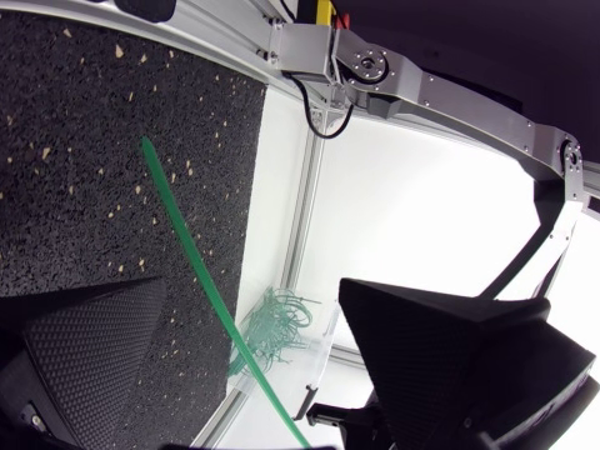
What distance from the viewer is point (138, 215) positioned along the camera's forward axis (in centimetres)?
17.1

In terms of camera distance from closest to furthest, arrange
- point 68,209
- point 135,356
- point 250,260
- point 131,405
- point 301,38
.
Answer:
1. point 135,356
2. point 68,209
3. point 131,405
4. point 301,38
5. point 250,260

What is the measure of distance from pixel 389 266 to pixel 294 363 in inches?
16.86

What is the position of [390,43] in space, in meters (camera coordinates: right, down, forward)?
(0.943, -1.706, 2.233)

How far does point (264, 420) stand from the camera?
59.7 cm

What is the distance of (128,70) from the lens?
124 millimetres

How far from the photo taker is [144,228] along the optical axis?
0.594ft

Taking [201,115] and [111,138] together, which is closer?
[111,138]

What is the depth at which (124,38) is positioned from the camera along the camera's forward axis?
11.1 centimetres

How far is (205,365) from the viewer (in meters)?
0.365

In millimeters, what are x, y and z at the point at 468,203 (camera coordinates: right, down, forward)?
(452, -51, 662)

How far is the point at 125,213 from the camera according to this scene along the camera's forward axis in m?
0.159

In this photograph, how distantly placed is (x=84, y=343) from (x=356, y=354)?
912 millimetres

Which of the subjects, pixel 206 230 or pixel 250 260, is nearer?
pixel 206 230

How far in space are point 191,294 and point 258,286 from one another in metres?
0.301

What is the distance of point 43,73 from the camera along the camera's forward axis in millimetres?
73

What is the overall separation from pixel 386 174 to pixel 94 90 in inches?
26.61

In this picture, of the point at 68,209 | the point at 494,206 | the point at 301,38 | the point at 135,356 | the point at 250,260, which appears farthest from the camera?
the point at 494,206

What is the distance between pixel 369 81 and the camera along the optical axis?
249mm

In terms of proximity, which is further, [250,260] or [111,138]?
[250,260]

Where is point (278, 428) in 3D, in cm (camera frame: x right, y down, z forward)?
(-3.3, 51.4, 58.4)

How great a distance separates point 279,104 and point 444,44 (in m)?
2.729

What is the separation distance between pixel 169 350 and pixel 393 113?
351 millimetres
